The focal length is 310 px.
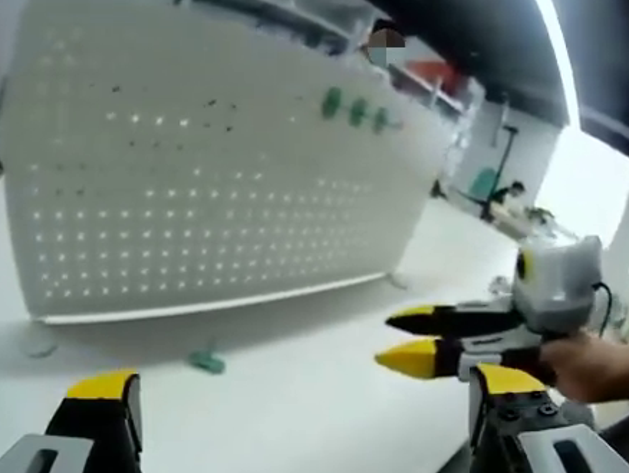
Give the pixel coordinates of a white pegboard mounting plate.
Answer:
(211, 153)

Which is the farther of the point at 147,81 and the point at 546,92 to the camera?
the point at 546,92

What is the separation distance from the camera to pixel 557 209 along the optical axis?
3740mm

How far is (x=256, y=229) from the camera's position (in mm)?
403

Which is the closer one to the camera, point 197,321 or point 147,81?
point 147,81

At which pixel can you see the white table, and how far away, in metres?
[269, 455], 0.250 metres

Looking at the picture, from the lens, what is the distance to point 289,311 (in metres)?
0.48

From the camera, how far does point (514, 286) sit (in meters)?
0.23

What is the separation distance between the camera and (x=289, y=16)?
6.981ft

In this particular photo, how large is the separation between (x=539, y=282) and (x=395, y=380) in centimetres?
28.6

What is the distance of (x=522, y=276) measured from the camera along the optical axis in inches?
7.99

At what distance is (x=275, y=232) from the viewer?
42.5 cm

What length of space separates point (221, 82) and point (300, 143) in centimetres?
13.2

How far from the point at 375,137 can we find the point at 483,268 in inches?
31.20

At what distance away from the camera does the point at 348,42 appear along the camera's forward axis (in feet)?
7.92

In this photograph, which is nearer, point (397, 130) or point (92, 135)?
point (92, 135)

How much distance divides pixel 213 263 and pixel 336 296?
25.8 cm

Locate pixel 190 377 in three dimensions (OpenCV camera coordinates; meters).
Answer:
(-0.142, 0.164, 0.305)

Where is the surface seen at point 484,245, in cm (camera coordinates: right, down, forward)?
(80.7, 4.4, 128.6)
